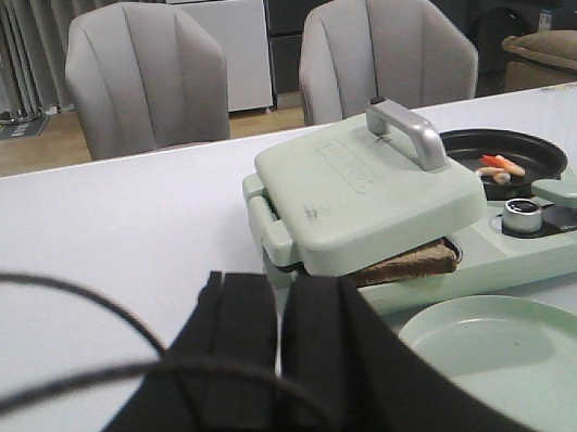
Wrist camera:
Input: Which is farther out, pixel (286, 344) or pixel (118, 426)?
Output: Pixel (286, 344).
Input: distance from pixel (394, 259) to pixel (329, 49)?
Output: 107.7 cm.
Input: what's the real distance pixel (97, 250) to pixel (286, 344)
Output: 59.1 cm.
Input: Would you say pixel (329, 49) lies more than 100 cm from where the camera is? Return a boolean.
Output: True
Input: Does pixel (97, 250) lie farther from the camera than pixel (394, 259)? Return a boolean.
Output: True
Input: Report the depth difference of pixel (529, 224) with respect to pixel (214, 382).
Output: 41.0 cm.
